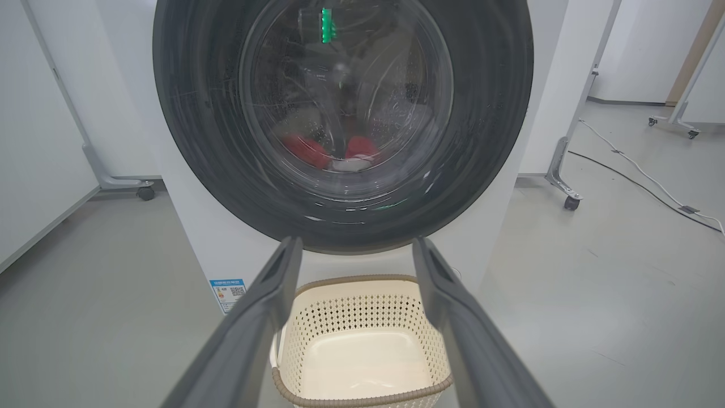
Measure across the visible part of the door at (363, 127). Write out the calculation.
True size ≈ 44.6 cm
Edge pixels: (168, 127), (520, 127)
Size in the image = 520 − 168 = 352 px
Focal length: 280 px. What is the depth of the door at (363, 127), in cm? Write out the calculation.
Depth = focal length × true size ÷ size in the image = 280 × 44.6 ÷ 352 = 35.5 cm
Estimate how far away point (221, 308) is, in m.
0.558
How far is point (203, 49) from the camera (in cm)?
31.0
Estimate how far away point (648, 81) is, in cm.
230.8
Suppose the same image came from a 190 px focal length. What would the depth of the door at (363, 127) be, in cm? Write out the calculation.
Depth = focal length × true size ÷ size in the image = 190 × 44.6 ÷ 352 = 24.1 cm
